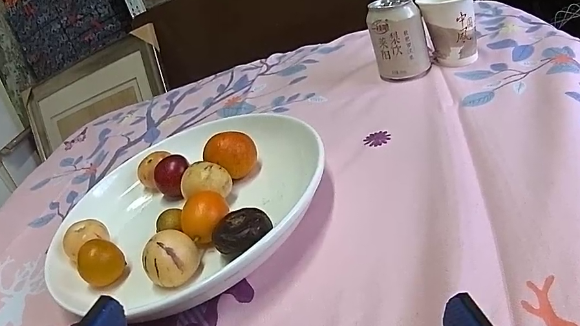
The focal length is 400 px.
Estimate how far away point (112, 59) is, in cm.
121.1
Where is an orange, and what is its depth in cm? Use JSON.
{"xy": [231, 149], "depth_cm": 33.4}
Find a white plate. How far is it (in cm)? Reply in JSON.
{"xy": [288, 173], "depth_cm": 32.9}
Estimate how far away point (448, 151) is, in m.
0.301
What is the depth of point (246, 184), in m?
0.345
